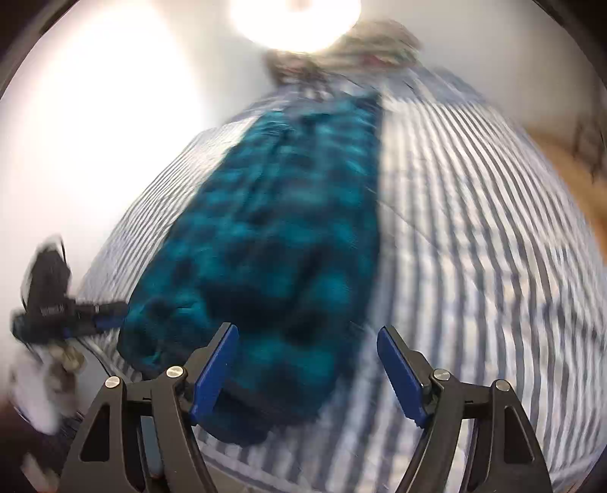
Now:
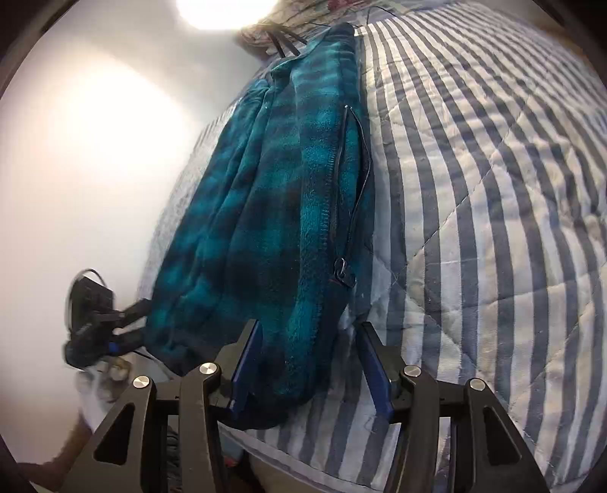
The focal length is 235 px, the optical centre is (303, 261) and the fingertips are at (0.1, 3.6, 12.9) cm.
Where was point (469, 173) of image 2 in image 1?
[450, 281]
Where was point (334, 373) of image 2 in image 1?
[325, 408]
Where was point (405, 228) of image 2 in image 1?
[393, 309]
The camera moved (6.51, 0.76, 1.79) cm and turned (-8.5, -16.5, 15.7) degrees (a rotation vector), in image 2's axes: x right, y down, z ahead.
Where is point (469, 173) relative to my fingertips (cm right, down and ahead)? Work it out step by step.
In image 1: (450, 281)
Lens distortion: large, but it mostly cancels out here
With the camera's turn undone = (450, 281) rotated by (8.5, 16.5, -15.7) degrees = (566, 183)
Parallax in x = 566 - 469 = 97 px
Pixels from centre = 566 - 303 = 263 px
Depth = (focal length * move right - pixels from centre * move ahead) / parallax = (235 * 6.51 - 263 * 1.79) / 97 = (1529.85 - 470.77) / 97 = 1059.08 / 97 = 10.9 cm
Right of the camera ~ 10.1 cm
Down from the camera ~ -5.4 cm
From the fingertips = (right, down, depth) - fingertips = (10.1, -5.4, 10.9) - (0.1, 3.6, 12.9) = (10.0, -9.0, -2.0) cm
Between the fingers? no
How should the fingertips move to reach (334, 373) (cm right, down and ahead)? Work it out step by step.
In image 1: (325, 408)
Lens distortion: too large to triangulate
Estimated depth ~ 13.7 cm
Right of the camera ~ 2.0 cm
Down from the camera ~ 7.1 cm
From the fingertips = (right, down, depth) - fingertips = (2.0, 7.1, 13.7) - (0.1, 3.6, 12.9) = (1.9, 3.5, 0.8) cm
Between the fingers? no
